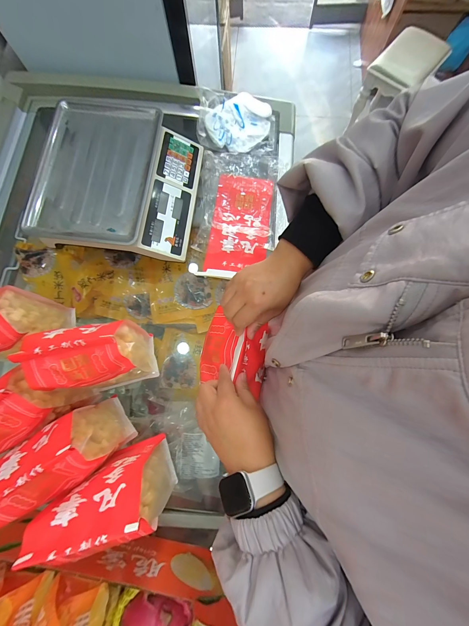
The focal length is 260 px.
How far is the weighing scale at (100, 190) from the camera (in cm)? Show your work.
Edge pixels: (38, 165), (198, 189)
Real size ≈ 36.9 cm
Size in pixels = √((198 − 38)² + (189 − 165)²) = 162 px
Depth = focal length × real size ÷ size in pixels = 260 × 36.9 ÷ 162 = 59.2 cm
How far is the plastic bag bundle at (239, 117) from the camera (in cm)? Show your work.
Edge pixels: (197, 121), (271, 121)
Real size ≈ 19.6 cm
Size in pixels = 271 − 197 = 74 px
Depth = focal length × real size ÷ size in pixels = 260 × 19.6 ÷ 74 = 68.9 cm
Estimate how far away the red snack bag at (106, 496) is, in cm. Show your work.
Edge pixels: (19, 551), (177, 480)
Real size ≈ 27.4 cm
Size in pixels = √((177 − 19)² + (551 − 480)²) = 173 px
Depth = focal length × real size ÷ size in pixels = 260 × 27.4 ÷ 173 = 41.2 cm
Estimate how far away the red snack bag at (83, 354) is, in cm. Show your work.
Edge pixels: (9, 359), (152, 337)
Real size ≈ 25.6 cm
Size in pixels = √((152 − 9)² + (359 − 337)²) = 145 px
Depth = focal length × real size ÷ size in pixels = 260 × 25.6 ÷ 145 = 45.9 cm
